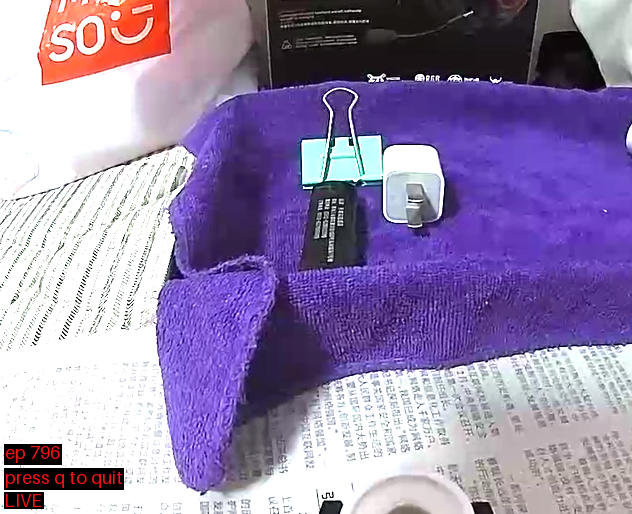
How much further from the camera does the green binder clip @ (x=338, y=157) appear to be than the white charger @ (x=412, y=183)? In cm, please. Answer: 4.5
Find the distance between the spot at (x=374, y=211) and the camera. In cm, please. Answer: 23.1
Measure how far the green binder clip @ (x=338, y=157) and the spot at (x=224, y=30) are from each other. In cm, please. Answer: 15.5
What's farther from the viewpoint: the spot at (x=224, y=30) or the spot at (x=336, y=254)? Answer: spot at (x=224, y=30)
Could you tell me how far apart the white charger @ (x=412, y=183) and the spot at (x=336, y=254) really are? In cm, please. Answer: 5.0
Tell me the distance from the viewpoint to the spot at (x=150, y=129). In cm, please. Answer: 32.5
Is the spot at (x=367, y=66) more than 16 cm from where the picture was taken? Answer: Yep.
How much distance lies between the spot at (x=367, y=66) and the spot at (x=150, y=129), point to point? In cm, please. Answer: 16.7
